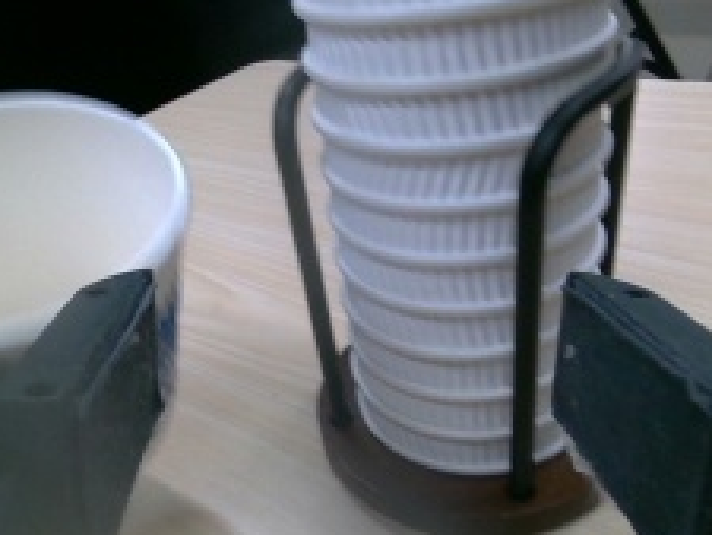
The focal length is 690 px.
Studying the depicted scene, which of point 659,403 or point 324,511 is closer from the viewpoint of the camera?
point 659,403

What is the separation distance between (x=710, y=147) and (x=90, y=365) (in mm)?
415

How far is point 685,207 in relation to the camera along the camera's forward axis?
35.7 centimetres

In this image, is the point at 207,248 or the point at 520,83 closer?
the point at 520,83

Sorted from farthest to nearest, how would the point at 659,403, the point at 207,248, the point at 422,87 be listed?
the point at 207,248 > the point at 422,87 > the point at 659,403

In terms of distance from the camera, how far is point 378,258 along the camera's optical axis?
0.186 meters

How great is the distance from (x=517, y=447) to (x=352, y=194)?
8.4 cm

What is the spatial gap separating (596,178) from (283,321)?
0.557 ft

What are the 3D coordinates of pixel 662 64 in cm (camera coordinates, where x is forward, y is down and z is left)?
(109.6, -31.0, -46.7)

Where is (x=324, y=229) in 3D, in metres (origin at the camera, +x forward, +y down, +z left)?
(0.386, -0.021, 0.019)

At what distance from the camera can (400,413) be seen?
0.212 m

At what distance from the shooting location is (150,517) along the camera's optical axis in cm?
22.7

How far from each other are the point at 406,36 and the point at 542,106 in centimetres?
3.4

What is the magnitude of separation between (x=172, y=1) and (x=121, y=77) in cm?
12.4

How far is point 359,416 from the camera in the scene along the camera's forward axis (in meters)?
0.239

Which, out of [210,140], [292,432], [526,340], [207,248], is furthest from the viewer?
[210,140]

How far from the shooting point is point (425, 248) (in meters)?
0.175

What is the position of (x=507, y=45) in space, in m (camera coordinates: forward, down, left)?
(0.148, -0.046, -0.031)

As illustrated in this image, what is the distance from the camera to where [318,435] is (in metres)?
0.251

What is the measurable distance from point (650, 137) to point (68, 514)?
42.9 centimetres

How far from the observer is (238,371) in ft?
0.945

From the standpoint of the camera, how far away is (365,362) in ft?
0.706

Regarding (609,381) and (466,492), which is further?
(466,492)
